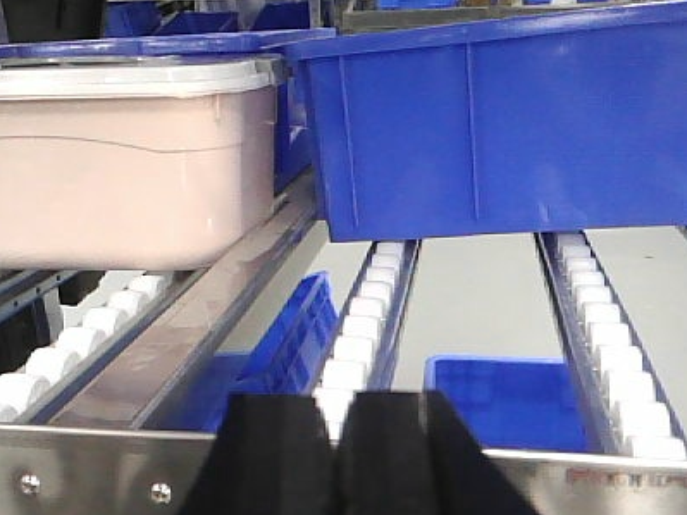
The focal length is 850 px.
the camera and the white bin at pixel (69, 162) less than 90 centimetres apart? Yes
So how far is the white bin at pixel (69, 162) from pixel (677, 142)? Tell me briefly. My estimate is 44.7 centimetres.
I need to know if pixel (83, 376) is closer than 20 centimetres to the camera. No
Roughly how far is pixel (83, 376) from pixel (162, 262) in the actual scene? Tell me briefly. Around 16.1 centimetres.
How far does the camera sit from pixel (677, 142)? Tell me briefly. Approximately 64.5 centimetres.
